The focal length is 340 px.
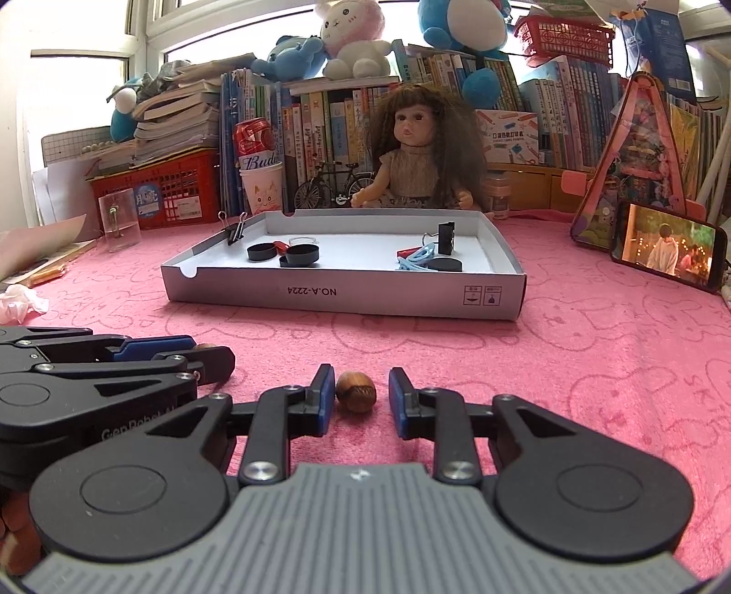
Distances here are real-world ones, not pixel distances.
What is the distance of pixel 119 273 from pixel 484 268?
0.443 metres

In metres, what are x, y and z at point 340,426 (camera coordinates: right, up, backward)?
(-0.010, -0.063, -0.151)

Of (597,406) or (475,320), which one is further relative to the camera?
(475,320)

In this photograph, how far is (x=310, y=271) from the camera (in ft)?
0.784

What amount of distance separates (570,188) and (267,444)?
493 mm

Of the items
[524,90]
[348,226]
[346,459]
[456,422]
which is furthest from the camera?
[524,90]

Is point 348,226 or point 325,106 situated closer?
point 348,226

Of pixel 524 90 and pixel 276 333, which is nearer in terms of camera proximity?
pixel 276 333

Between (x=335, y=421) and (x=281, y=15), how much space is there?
0.919 meters

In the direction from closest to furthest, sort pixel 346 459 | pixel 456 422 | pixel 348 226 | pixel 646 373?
pixel 456 422, pixel 346 459, pixel 646 373, pixel 348 226

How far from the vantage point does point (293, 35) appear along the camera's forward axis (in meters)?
0.659

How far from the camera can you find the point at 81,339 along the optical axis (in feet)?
0.429

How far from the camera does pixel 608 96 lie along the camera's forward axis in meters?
0.457

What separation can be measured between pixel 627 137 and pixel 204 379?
0.498 m

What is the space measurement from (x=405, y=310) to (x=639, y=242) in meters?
0.319

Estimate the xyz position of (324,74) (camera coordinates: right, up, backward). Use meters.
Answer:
(-0.074, 0.431, -0.578)

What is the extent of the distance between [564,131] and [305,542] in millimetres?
676

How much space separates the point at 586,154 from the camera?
0.514 m

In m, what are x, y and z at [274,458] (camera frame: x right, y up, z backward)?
(-0.017, -0.034, -0.061)

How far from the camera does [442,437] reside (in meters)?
0.071

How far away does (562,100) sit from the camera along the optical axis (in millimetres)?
469

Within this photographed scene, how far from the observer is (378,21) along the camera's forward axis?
1.756ft

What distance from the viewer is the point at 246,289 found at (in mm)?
256
